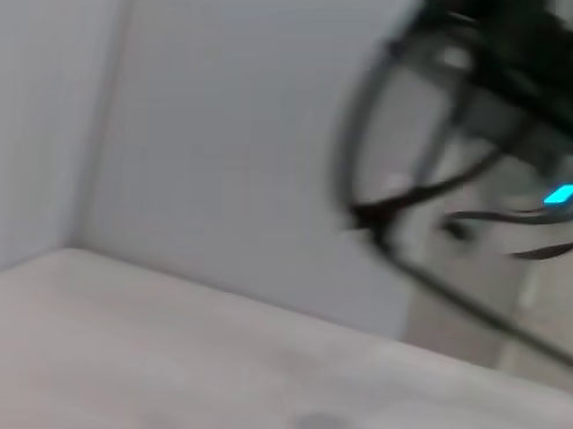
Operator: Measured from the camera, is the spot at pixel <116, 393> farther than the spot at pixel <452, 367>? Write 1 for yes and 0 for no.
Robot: 0
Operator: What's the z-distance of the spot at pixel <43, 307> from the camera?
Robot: Approximately 61.5 centimetres
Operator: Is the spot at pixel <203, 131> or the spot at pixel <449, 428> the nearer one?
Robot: The spot at pixel <449, 428>
